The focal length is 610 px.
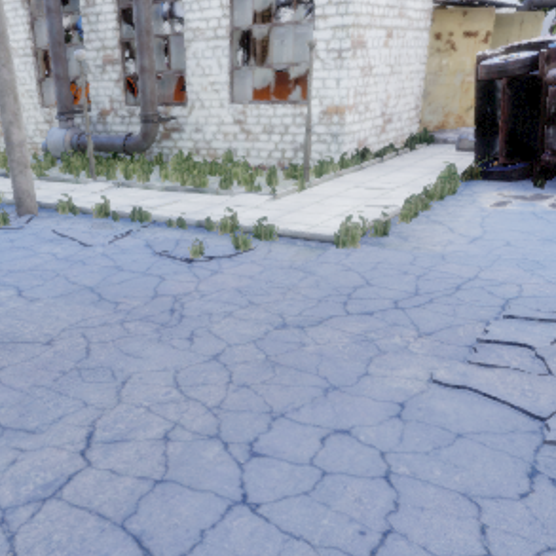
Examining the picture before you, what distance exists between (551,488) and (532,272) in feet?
17.9

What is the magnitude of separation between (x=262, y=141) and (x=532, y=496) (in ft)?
56.0

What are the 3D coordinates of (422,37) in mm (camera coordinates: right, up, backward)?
(4555, 7736, -23120)

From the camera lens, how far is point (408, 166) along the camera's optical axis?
64.4 feet

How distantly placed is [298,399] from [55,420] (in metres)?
2.26

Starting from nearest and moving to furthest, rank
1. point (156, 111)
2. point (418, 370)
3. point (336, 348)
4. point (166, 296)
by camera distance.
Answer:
point (418, 370) → point (336, 348) → point (166, 296) → point (156, 111)

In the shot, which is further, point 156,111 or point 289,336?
point 156,111

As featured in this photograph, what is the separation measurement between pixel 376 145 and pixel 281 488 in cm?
1810

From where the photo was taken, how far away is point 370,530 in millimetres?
3943

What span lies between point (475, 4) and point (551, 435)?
23.7 meters

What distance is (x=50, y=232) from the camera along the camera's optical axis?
12.2 meters

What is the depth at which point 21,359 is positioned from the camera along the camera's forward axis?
20.9 feet

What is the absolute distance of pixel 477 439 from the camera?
5092mm

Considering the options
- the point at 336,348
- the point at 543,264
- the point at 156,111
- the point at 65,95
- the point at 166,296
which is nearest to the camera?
the point at 336,348

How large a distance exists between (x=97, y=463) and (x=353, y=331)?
12.0 feet

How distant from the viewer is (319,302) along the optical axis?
8216mm

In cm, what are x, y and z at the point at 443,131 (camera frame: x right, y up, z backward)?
(599, 520, -2563)

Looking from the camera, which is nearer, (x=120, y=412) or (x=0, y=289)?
(x=120, y=412)

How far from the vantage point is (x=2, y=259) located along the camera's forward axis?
1033 cm

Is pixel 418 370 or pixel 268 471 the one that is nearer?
pixel 268 471

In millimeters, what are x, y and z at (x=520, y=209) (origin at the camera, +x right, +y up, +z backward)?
(4729, 1196, -13513)

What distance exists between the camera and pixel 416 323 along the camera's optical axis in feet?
24.7

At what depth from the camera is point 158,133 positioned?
72.8ft
